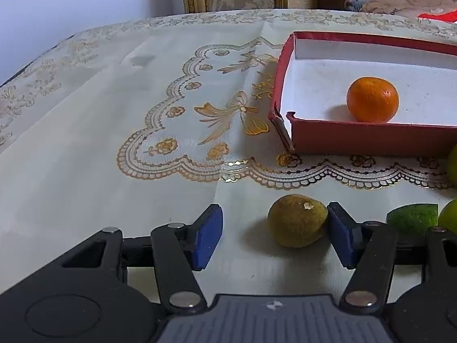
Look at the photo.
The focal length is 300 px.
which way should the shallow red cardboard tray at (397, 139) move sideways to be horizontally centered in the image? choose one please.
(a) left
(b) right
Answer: a
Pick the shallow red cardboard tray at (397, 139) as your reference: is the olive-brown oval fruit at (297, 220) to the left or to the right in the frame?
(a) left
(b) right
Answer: a
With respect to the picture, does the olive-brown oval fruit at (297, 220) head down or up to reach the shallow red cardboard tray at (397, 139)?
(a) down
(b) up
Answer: b
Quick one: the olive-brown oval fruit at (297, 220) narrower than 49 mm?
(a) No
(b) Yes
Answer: b
